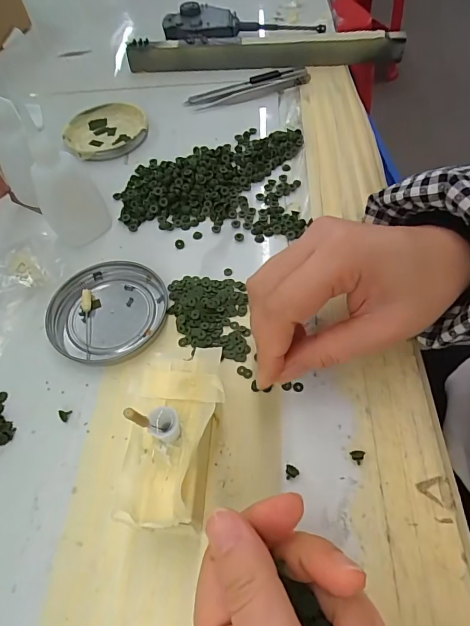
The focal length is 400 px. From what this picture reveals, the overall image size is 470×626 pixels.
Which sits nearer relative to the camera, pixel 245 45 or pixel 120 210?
pixel 120 210

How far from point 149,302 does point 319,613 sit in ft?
0.65

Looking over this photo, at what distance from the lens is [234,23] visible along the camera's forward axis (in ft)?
1.53

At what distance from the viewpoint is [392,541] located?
0.19 metres

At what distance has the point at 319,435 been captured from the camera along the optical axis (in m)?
0.22

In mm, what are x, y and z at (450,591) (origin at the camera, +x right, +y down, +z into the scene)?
(96, 124, 179)

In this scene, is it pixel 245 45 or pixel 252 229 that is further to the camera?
pixel 245 45

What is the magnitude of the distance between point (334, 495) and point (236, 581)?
0.09m

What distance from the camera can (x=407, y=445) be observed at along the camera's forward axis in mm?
213

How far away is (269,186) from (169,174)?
83 millimetres

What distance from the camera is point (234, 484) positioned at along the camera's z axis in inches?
8.24

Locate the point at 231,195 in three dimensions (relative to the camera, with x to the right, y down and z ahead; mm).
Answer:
(-3, -97, 328)

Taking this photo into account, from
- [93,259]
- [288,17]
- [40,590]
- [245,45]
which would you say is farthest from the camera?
[288,17]

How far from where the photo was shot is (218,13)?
47.4cm

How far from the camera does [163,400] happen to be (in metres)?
0.20

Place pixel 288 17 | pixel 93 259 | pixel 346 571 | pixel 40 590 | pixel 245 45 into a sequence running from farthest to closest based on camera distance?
pixel 288 17
pixel 245 45
pixel 93 259
pixel 40 590
pixel 346 571

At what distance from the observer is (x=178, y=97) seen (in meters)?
0.42

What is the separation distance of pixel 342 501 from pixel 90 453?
5.42 inches

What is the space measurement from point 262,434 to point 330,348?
0.06m

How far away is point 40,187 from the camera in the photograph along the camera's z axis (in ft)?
0.90

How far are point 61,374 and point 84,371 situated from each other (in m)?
0.01

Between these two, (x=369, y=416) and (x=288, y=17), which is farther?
(x=288, y=17)

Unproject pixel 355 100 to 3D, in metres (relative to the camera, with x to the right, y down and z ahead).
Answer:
(0.117, -0.206, 0.389)
